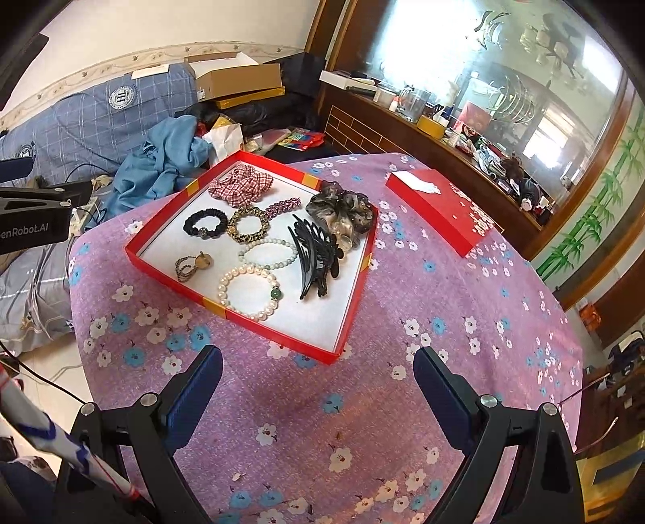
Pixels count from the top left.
the spot at (491, 279) z-depth (cm)	42.2
the spot at (212, 296) z-depth (cm)	24.5
the spot at (242, 411) z-depth (cm)	18.9
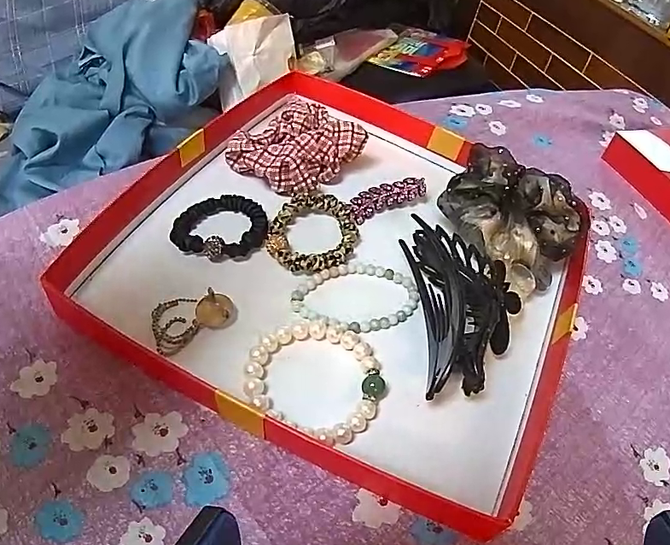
the spot at (620, 212) z-depth (cm)	41.8
the spot at (415, 471) z-depth (cm)	22.9
the spot at (651, 172) z-depth (cm)	43.5
